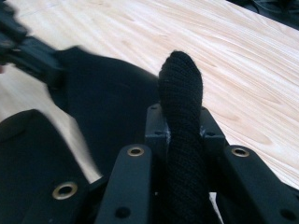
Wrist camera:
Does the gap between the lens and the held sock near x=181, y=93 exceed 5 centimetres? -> Yes.
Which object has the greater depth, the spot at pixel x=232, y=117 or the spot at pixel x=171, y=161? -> The spot at pixel x=232, y=117.
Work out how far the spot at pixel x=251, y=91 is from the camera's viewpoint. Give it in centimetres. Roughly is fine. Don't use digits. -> Twenty-seven centimetres.
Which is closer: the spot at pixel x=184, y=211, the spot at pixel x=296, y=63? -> The spot at pixel x=184, y=211.
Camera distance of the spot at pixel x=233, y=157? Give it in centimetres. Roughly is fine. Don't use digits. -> Seven centimetres.
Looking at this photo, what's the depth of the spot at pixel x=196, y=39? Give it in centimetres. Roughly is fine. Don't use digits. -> Thirty-four centimetres.
